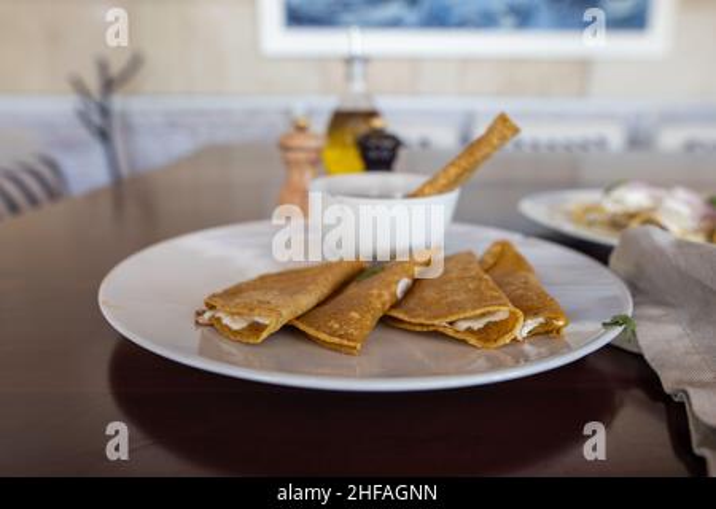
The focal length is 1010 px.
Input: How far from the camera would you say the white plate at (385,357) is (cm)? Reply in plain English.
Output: The camera is 50.8 centimetres from the white plate at (385,357).
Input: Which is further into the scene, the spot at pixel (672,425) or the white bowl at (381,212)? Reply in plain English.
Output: The white bowl at (381,212) is farther.
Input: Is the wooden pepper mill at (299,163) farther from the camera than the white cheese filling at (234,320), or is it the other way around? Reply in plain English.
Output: Looks like the wooden pepper mill.
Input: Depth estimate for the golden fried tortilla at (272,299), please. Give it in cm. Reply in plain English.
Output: Roughly 53.5 centimetres from the viewpoint.
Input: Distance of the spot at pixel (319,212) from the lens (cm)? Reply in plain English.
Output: About 67.4 centimetres.
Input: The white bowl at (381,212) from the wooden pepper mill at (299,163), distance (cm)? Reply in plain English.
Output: Around 23.2 centimetres, point to point.
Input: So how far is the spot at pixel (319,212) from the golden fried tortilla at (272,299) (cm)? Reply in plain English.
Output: Around 14.9 centimetres.
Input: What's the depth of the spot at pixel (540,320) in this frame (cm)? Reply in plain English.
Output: It's roughly 53.4 centimetres from the lens.
